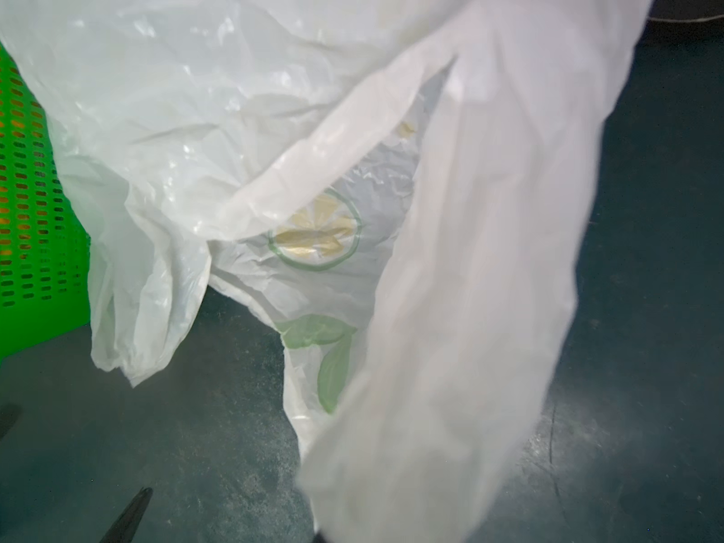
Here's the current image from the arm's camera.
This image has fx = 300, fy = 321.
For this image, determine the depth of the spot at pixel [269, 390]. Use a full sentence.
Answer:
The estimated depth of the spot at pixel [269, 390] from the camera is 26 cm.
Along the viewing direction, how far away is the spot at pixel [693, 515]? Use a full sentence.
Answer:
The spot at pixel [693, 515] appears at a camera distance of 18 cm.
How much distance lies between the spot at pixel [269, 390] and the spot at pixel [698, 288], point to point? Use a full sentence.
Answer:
The 3D distance between the spot at pixel [269, 390] and the spot at pixel [698, 288] comes to 30 cm.
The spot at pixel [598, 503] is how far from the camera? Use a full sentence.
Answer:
Seen from the camera, the spot at pixel [598, 503] lies at a depth of 19 cm.
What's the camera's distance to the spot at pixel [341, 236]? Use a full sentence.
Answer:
The z-distance from the camera to the spot at pixel [341, 236] is 22 cm.
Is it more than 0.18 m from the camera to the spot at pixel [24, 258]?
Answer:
yes
